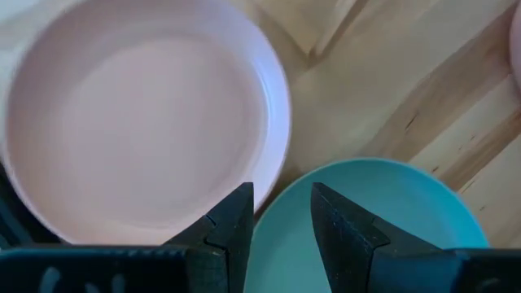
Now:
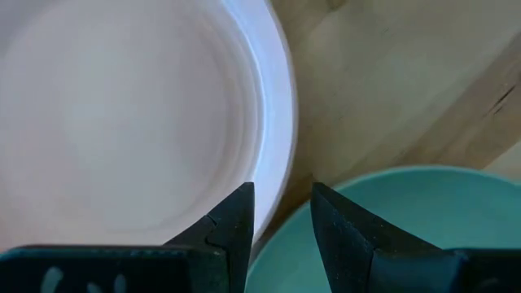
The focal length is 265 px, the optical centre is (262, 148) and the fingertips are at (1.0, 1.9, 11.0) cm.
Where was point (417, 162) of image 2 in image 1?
[367, 155]
